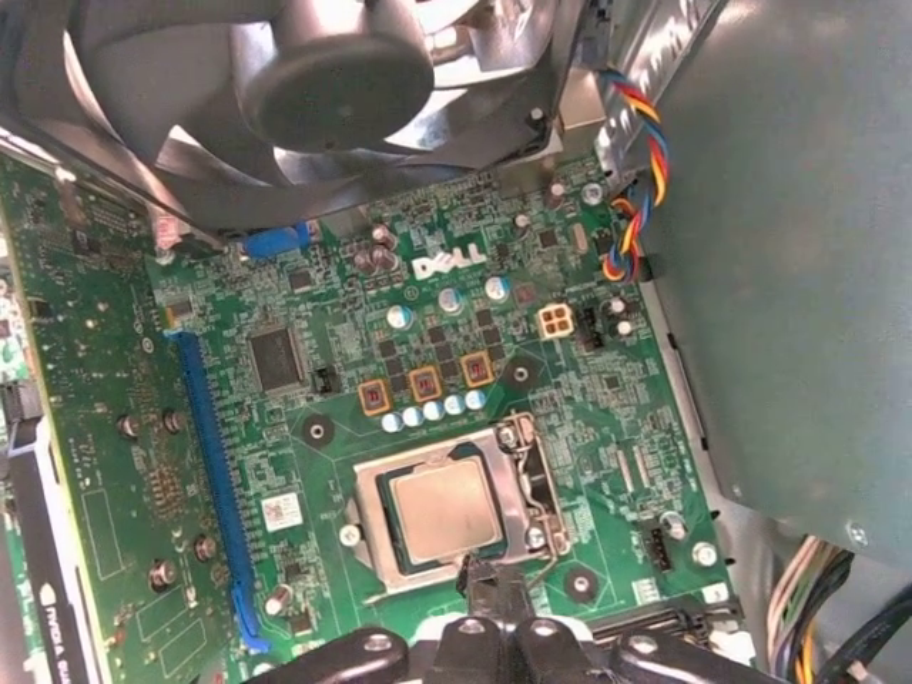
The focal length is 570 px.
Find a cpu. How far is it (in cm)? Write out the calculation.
Position in the image: (445, 510)
Edge pixels: (399, 522), (491, 497)
Size in pixels = sqrt((491 - 399)**2 + (522 - 497)**2) = 95 px
True size ~ 3.3 cm
Depth = focal length * true size / size in pixels = 570 * 3.3 / 95 = 19.8 cm
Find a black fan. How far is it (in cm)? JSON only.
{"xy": [329, 86], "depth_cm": 10.1}
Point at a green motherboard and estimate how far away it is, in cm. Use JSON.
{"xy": [344, 413], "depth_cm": 20.4}
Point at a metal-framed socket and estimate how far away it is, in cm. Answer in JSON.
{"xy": [530, 478], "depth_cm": 19.6}
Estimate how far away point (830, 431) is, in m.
0.131
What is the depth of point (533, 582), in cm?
19.6
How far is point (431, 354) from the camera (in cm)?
20.5
